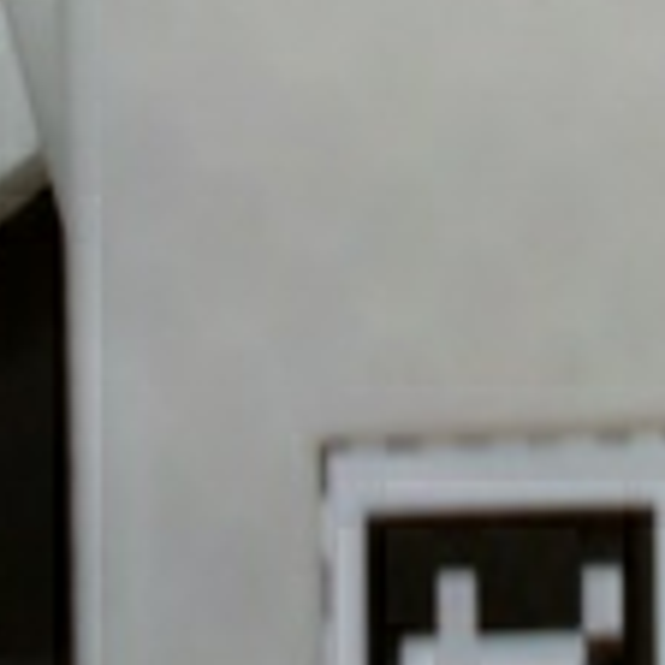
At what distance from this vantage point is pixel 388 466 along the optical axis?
0.062 meters

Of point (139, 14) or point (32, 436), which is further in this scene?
point (32, 436)

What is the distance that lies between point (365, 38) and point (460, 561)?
0.067ft

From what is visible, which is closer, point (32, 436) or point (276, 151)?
point (276, 151)

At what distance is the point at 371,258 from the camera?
61 millimetres

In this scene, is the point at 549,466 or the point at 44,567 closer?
the point at 549,466

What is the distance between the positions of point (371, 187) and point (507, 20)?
0.011 metres

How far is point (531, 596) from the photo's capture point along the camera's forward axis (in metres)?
0.062

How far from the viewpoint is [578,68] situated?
5.9 centimetres

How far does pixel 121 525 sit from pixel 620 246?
0.112ft

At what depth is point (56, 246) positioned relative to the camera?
9.37 inches

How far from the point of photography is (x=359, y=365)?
6.2cm

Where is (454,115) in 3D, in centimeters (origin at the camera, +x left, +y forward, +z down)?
(-0.8, 6.0, -0.8)

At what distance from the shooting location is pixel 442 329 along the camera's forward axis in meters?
0.061

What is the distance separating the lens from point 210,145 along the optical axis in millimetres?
61

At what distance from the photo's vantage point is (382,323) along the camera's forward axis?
0.061 meters

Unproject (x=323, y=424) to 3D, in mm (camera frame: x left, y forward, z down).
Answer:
(1, 62, 3)

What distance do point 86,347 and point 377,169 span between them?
2.0 cm

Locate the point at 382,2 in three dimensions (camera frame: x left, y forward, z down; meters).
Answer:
(-0.003, 0.060, -0.012)

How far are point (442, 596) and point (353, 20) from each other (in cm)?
2.2
